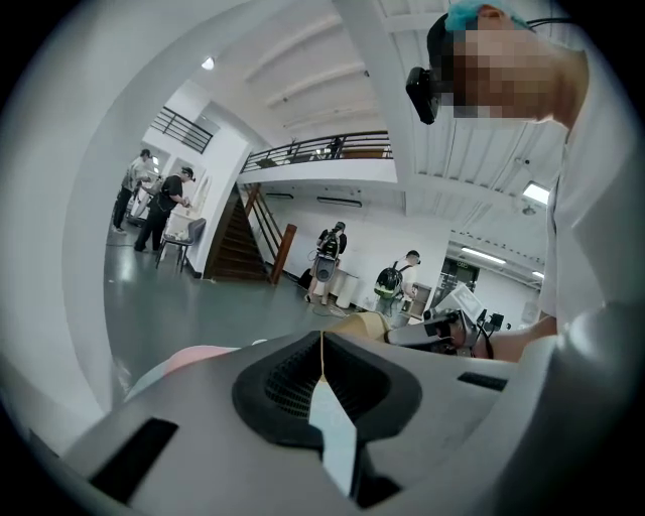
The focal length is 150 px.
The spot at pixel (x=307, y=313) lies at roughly 225.6 cm from the camera.
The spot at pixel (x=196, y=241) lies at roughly 191.3 cm from the camera.
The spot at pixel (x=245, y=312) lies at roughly 158.3 cm from the camera.
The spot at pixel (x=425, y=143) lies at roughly 142.6 cm from the camera.
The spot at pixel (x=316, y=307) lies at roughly 266.2 cm from the camera.
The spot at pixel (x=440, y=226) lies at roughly 272.3 cm from the camera.
